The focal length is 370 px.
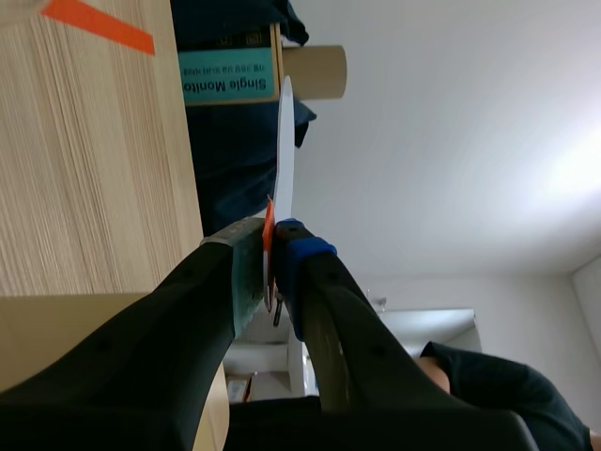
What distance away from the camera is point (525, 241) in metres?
1.918

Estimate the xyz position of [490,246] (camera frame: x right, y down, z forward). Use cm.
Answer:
(100.1, 12.7, 198.5)

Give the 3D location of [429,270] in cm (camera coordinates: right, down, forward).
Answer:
(76.8, 29.3, 228.9)

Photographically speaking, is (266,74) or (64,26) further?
(266,74)

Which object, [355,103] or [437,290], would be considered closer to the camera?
[355,103]

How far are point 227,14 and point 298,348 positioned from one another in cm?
194.8

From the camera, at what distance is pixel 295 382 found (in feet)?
6.775

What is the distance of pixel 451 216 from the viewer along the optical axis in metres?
1.715

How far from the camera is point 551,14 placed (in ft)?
2.908

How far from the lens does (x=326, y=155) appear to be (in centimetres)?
136.3

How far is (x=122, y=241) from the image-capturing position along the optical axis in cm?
30.0

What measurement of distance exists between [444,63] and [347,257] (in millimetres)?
1333

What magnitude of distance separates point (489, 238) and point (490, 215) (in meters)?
0.242

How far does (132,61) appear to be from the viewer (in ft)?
1.070

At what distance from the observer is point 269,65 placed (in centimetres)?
50.2

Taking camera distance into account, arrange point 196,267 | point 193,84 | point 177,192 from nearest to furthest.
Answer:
point 196,267 < point 177,192 < point 193,84

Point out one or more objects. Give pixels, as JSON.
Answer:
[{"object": "paddle", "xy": [285, 141]}]

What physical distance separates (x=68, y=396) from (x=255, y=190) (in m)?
0.550
